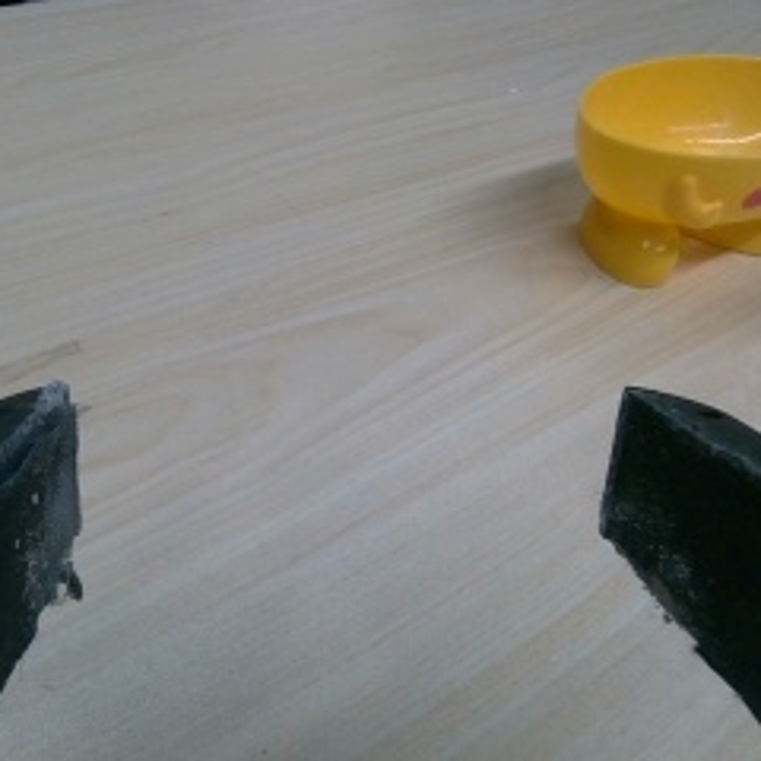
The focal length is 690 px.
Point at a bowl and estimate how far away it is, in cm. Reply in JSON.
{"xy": [718, 134], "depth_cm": 28.9}
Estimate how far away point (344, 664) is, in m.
0.166
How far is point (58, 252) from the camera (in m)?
0.267
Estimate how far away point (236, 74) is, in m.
0.377
